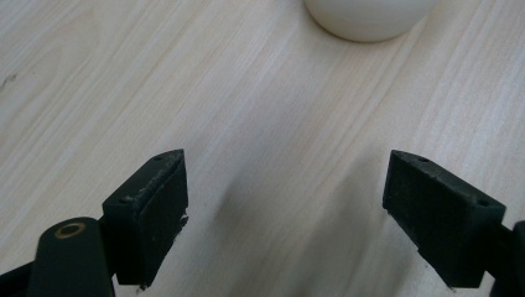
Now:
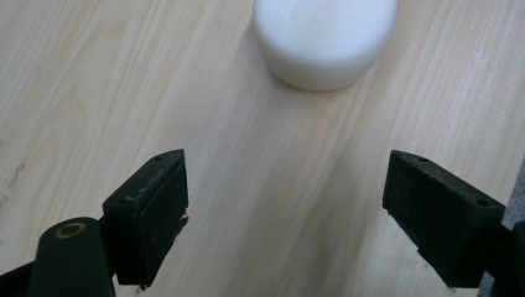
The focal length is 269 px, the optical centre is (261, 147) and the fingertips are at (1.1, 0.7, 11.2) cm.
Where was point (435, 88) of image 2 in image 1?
[485, 53]
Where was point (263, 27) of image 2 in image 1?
out of view
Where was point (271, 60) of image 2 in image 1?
out of view
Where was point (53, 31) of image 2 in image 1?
out of view
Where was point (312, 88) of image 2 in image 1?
[351, 36]
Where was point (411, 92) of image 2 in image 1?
[459, 54]
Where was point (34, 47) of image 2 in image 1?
out of view
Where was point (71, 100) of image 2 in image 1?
[86, 20]
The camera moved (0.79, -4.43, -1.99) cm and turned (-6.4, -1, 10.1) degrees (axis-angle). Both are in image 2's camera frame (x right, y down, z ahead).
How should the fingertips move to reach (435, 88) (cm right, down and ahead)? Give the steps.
Match in image 1: (485, 53)
Lens distortion: small
Without the rotation = (485, 53) rotated by (6.4, 1, -10.1) degrees = (482, -26)
Parallax in y = -26 - 88 = -114 px
Pixels from centre = -26 - 147 = -173 px
Depth = (focal length · move down - pixels from centre · move ahead) / parallax = (269 · (-4.43) - (-173) · (-1.99)) / (-114) = (-1191.67 - 344.27) / (-114) = -1535.94 / (-114) = 13.5 cm
Right of the camera = (x - centre x) · depth / focal length = (435 - 261) · 13.5 / 269 = 8.7 cm
Down from the camera = (y - centre y) · depth / focal length = (88 - 147) · 13.5 / 269 = -3.0 cm
From the fingertips = (right, down, depth) - fingertips = (8.7, -3.0, 13.5) - (1.1, 0.7, 11.2) = (7.6, -3.7, 2.3) cm
Between the fingers? no
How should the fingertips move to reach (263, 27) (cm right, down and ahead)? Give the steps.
Match in image 1: out of view, so can't triangulate
Estimated depth ≈ 11.9 cm
Right of the camera = (x - centre x) · depth / focal length = (263 - 261) · 11.9 / 269 = 0.1 cm
Down from the camera = (y - centre y) · depth / focal length = (27 - 147) · 11.9 / 269 = -5.3 cm
From the fingertips = (right, down, depth) - fingertips = (0.1, -5.3, 11.9) - (1.1, 0.7, 11.2) = (-1.0, -6.0, 0.7) cm
Between the fingers? no
